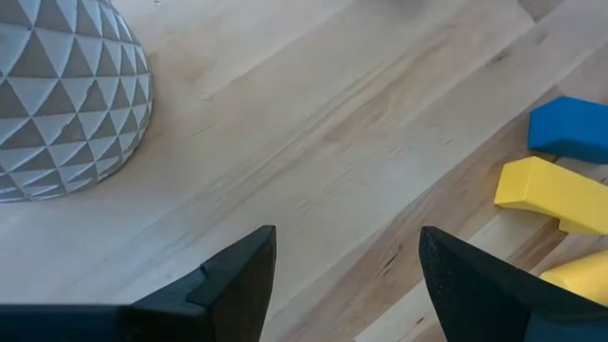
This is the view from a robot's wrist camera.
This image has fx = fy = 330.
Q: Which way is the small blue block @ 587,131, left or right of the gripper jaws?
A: right
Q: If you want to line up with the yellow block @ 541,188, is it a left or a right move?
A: right
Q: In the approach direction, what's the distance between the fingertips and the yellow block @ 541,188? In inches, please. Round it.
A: 3 inches
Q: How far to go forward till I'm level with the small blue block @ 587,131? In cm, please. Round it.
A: 11 centimetres
